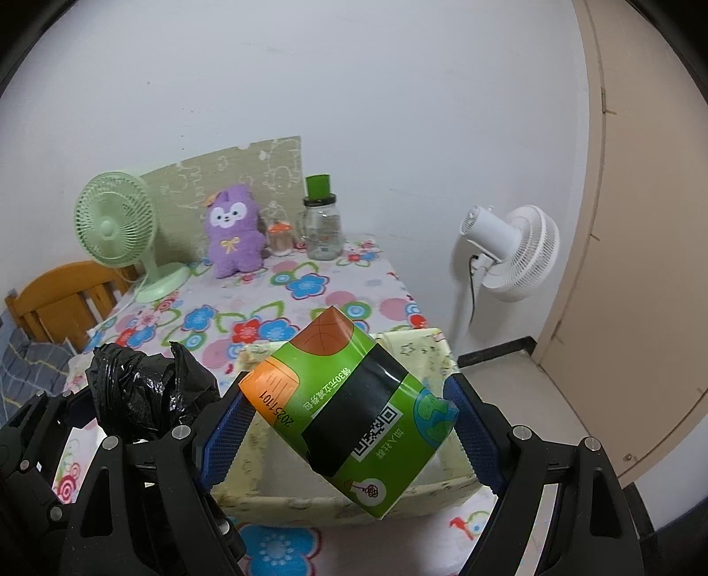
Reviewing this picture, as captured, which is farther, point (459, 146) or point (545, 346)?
point (545, 346)

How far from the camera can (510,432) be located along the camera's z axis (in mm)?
67

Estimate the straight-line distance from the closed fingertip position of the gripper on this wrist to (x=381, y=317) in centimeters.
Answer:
31.1

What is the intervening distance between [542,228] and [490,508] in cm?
62.1

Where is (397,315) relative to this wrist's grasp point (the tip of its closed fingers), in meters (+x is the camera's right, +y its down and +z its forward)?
(0.072, -0.018, 0.307)

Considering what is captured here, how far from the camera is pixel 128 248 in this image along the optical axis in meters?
0.419

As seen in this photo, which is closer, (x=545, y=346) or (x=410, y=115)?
(x=410, y=115)

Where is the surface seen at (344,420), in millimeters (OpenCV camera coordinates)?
(-2, 41, 89)

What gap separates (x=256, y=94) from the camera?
481 millimetres

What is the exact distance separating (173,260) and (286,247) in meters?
0.362

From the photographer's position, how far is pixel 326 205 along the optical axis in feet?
1.784

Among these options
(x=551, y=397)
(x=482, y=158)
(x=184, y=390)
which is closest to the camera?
(x=184, y=390)

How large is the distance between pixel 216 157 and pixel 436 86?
602mm

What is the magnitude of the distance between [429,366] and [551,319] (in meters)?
1.170

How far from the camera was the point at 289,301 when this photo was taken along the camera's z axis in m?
0.488

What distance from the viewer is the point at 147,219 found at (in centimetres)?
42.2

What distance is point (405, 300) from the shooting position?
46.9 centimetres

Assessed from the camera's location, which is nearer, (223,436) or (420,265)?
(223,436)

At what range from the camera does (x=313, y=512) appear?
12.9cm

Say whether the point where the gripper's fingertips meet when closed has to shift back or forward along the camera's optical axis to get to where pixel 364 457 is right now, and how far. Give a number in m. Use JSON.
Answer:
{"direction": "back", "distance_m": 0.046}

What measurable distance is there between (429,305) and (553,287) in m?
0.657

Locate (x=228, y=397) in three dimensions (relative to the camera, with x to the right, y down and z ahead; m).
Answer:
(-0.046, 0.035, 0.090)

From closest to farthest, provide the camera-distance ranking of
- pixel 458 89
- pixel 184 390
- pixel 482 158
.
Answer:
pixel 184 390 → pixel 458 89 → pixel 482 158

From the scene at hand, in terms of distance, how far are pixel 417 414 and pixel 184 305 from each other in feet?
1.830

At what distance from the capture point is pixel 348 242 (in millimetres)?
692

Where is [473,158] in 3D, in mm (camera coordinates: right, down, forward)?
(356, -424, 659)

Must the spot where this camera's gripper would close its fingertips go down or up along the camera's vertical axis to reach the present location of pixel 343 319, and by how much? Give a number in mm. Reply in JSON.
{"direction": "up", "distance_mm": 30}
